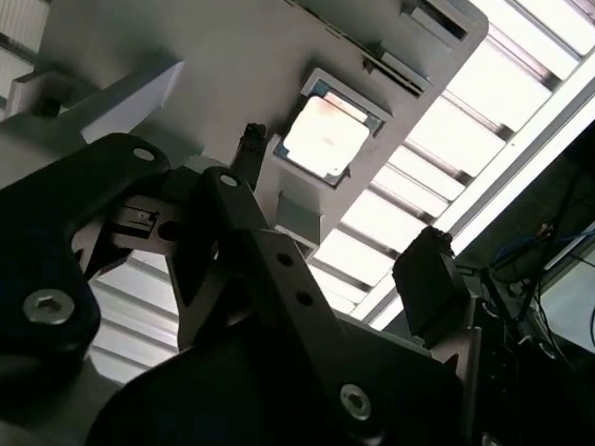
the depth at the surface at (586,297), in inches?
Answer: Depth: 49.2 inches.
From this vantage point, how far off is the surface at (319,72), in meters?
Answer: 0.240 meters.
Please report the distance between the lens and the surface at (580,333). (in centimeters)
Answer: The depth is 134.4 centimeters.
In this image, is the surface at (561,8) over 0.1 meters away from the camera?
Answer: yes
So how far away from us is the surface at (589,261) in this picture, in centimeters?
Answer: Depth: 117.3 centimeters.
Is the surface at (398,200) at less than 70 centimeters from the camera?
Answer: yes
